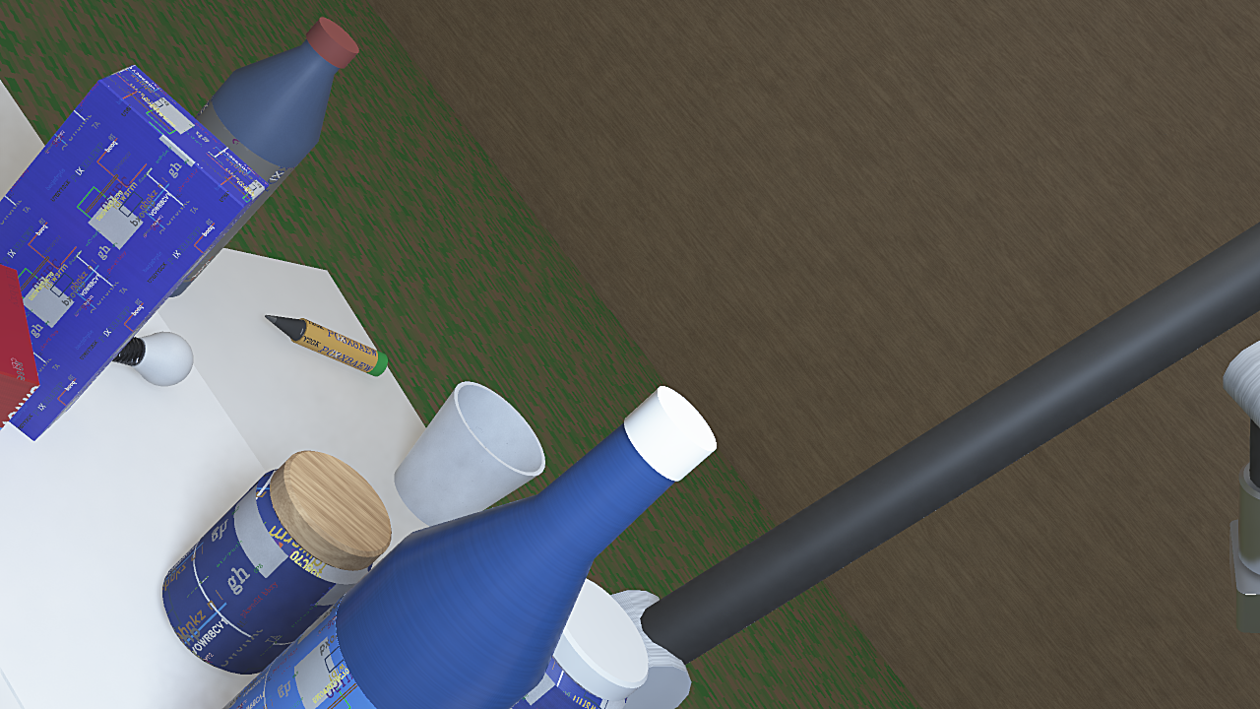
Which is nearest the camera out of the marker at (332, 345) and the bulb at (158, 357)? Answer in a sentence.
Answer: The bulb is nearer.
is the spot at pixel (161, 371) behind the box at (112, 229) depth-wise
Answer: yes
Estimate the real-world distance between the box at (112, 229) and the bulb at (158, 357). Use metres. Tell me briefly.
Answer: Roughly 0.150 metres in a straight line.
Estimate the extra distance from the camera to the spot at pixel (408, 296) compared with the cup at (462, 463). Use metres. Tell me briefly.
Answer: Something like 2.120 metres.
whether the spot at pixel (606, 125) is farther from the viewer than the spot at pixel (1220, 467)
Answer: yes
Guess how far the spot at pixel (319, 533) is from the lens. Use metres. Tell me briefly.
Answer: Maybe 0.624 metres.
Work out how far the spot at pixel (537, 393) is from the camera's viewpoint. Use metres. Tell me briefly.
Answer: Approximately 3.170 metres.
